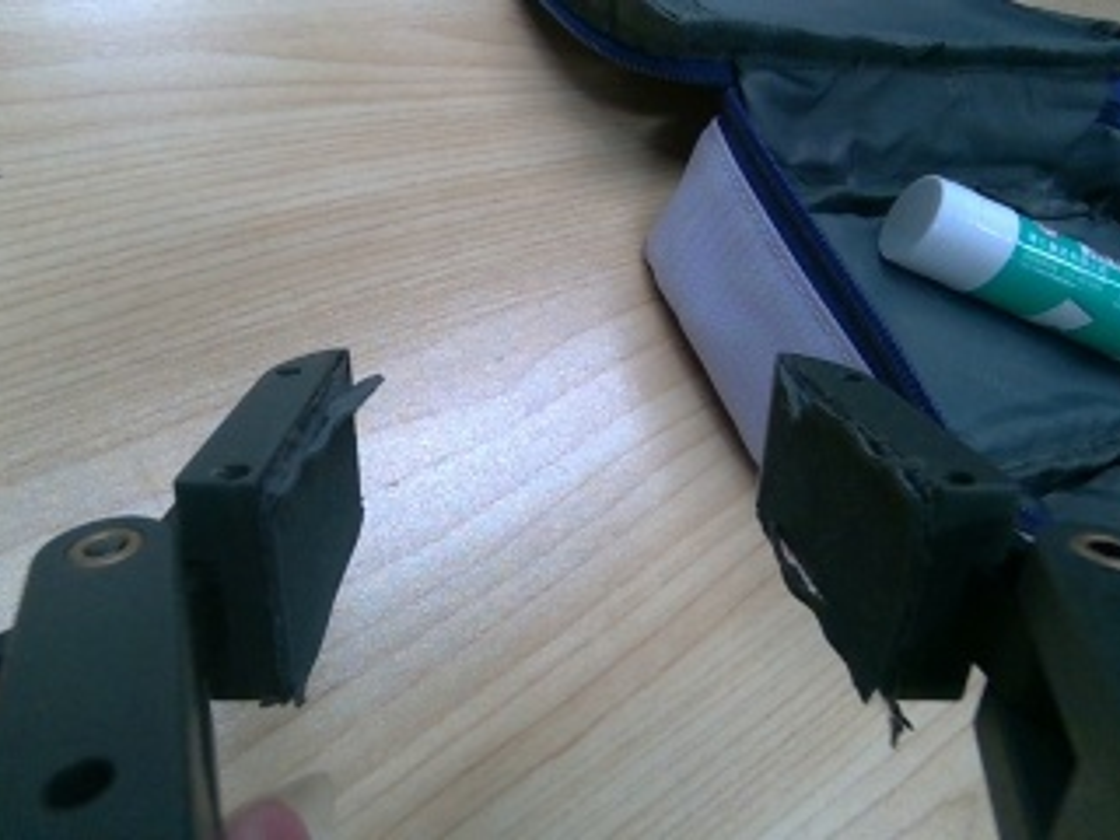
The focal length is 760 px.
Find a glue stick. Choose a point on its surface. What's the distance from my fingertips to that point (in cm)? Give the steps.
Where the fingertips would meet: pixel (548, 387), depth ≈ 10.8 cm
Glue stick: pixel (953, 236), depth ≈ 20.5 cm
Forward = object depth - fingertip depth = 20.5 - 10.8 = 9.7 cm
Right of the fingertips ≈ 11.4 cm
Down from the fingertips ≈ -4.5 cm
Total distance = √(forward² + right² + down²) = √(9.7² + 11.4² + (-4.5)²) = 15.6 cm
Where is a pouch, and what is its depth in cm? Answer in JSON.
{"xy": [974, 92], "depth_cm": 23.1}
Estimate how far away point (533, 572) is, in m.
0.149
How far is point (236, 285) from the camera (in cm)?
15.8
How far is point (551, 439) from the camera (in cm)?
16.5
